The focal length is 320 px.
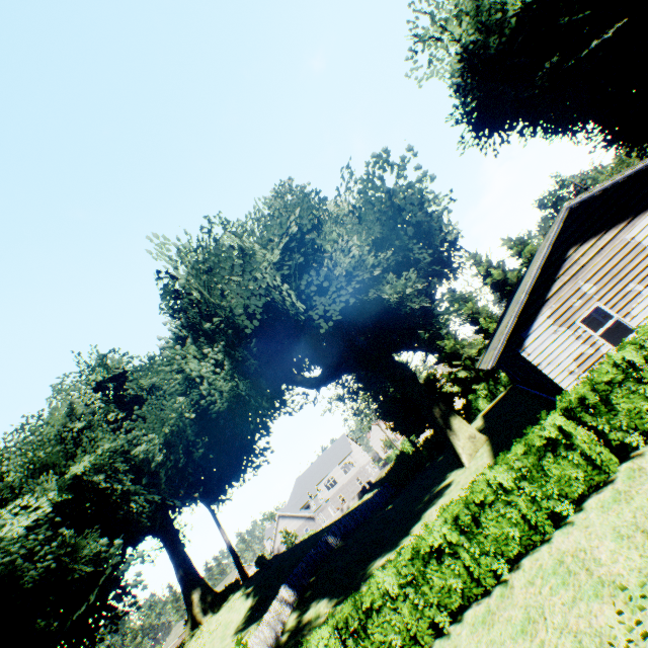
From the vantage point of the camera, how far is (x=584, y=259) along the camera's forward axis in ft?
39.9

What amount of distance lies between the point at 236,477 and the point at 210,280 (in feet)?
91.3

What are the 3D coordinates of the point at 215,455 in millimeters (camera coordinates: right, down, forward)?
(-11453, 13797, 34094)

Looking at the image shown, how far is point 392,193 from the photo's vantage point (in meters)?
19.7

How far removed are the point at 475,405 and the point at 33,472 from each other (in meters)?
39.1

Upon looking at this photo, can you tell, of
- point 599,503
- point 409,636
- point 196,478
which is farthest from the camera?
point 196,478

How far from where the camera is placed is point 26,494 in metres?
21.2

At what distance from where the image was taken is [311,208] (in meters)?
16.3

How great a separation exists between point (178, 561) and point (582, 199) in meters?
43.2

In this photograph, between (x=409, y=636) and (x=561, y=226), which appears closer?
(x=409, y=636)

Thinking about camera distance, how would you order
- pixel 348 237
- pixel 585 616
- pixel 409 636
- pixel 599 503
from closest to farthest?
pixel 585 616 < pixel 599 503 < pixel 409 636 < pixel 348 237

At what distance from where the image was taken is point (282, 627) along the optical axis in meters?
18.8

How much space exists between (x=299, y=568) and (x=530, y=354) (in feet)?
73.3

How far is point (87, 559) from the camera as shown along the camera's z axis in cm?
2088

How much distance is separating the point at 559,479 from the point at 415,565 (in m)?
4.24

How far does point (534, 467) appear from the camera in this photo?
8242 millimetres

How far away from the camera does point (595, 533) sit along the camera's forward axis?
682cm

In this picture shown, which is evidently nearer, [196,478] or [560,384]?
[560,384]

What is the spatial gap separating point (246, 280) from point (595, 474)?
40.3 feet

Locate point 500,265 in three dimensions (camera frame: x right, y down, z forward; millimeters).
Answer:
(21830, -7193, 40031)

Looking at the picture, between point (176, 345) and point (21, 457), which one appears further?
point (21, 457)

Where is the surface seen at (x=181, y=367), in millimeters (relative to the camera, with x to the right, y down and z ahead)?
(-9234, 2793, 21031)

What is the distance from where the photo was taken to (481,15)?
19109 mm
